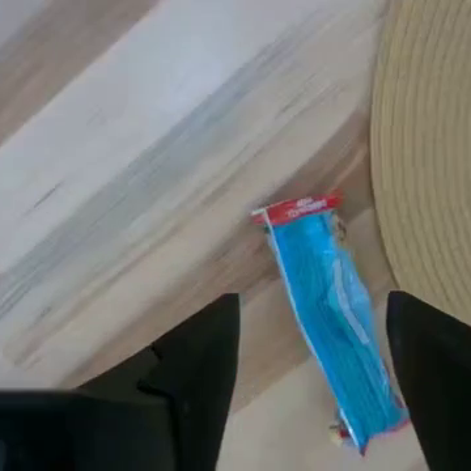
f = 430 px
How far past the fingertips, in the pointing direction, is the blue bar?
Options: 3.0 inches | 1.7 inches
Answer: 3.0 inches
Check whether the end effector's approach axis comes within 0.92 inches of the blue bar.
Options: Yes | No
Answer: No
